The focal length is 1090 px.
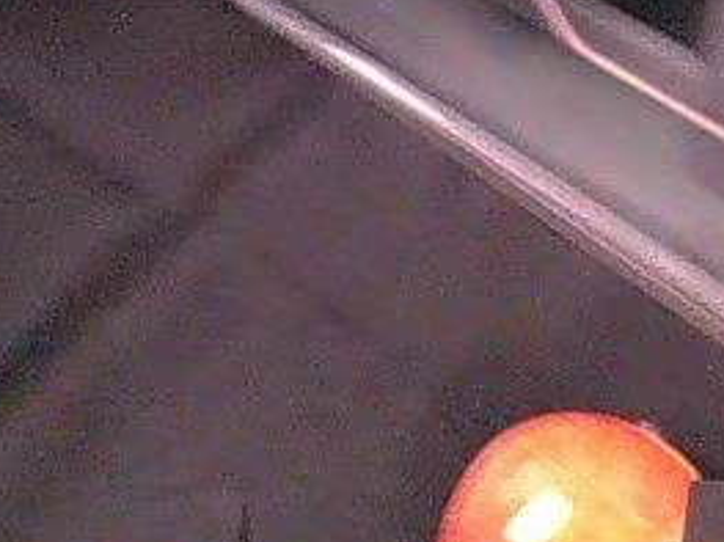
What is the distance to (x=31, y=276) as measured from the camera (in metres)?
0.32

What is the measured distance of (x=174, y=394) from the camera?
299 millimetres

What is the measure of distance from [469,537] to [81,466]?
106mm

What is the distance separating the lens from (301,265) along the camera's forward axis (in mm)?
313

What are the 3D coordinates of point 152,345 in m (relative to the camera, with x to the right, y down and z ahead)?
(-0.057, 0.020, 0.306)

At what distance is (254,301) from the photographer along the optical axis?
1.016 feet

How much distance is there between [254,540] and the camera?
282mm

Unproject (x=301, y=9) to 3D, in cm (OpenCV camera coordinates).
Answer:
(-2.0, -8.5, 34.4)

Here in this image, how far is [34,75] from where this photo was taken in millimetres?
351

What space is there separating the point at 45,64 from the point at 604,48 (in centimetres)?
18.1

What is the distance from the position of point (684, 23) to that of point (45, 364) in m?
0.22

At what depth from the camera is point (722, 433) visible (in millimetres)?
281

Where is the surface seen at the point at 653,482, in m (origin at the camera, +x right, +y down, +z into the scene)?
(0.064, 0.046, 0.243)

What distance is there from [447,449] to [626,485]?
55 mm

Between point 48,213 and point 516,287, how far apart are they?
5.53 inches

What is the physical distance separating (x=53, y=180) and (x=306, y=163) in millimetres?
78

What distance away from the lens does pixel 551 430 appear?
25.2 centimetres

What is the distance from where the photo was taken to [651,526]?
0.790 ft
